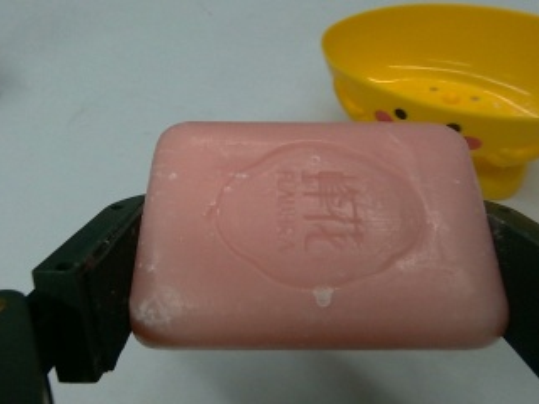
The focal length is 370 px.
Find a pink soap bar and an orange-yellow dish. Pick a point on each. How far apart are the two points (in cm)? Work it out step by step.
Pink soap bar: at (315, 239), depth ~ 7.5 cm
Orange-yellow dish: at (501, 73), depth ~ 17.8 cm
Difference across the image ~ 12.5 cm
Depth difference = 17.8 - 7.5 = 10.3 cm
Total distance = sqrt(difference across the image**2 + depth difference**2) = sqrt(12.5**2 + 10.3**2) = 16.2 cm
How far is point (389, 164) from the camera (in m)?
0.083
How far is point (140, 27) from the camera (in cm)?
33.8
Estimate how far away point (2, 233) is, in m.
0.218
